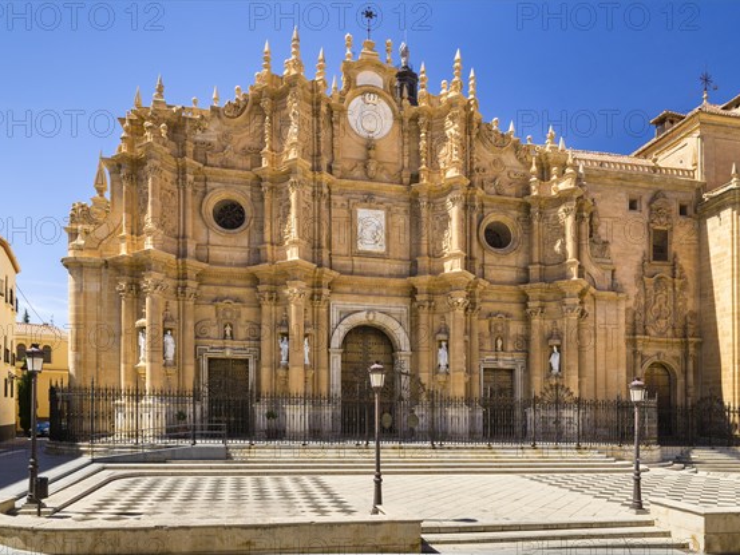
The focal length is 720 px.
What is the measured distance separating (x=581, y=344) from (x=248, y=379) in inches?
477

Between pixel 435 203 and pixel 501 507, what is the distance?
1476 cm

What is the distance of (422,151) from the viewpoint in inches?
1034

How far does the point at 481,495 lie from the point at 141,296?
13.5 metres

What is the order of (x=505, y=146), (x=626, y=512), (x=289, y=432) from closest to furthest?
(x=626, y=512)
(x=289, y=432)
(x=505, y=146)

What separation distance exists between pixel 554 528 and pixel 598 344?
53.4 ft

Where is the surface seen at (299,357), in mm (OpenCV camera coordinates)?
(-2332, 2641, 23754)

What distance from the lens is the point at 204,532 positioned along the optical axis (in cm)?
931

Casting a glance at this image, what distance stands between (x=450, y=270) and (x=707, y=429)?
1199 centimetres

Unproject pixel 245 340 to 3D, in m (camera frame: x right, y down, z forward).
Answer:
(-4.23, 2.14, 24.58)

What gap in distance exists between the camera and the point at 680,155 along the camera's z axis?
30.8 m

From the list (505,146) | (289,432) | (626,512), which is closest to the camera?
(626,512)

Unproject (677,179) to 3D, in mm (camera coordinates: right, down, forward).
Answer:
(12420, -3943, 28923)

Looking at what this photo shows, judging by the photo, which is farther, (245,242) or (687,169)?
(687,169)

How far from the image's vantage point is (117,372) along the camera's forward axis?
23209 mm

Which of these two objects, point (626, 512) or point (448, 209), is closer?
point (626, 512)

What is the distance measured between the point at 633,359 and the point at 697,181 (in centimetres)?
779

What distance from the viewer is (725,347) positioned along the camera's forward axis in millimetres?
27111

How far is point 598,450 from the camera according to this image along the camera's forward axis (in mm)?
21267

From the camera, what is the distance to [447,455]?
19.6 meters

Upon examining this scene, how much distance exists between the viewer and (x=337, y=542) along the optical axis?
31.4 feet

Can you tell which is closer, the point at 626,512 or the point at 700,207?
the point at 626,512

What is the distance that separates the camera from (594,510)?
13139mm
